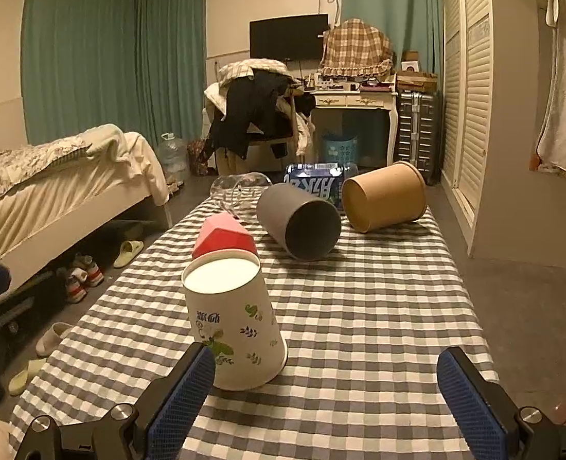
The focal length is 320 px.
The camera sees the white floral paper cup located at x=233, y=322 at a depth of 185 millimetres.
As far as I can tell, the checkered tablecloth located at x=352, y=445 is 151 millimetres from the camera.
The distance between the lens and point x=134, y=103 is 3210 millimetres.
Point x=457, y=213 is at a depth of 1638 millimetres.
The Euclidean distance from point x=529, y=311 to the white floral paper cup located at x=233, y=322 measures 1181 millimetres.
The estimated depth of point x=238, y=87 from the camera is 1628 millimetres.
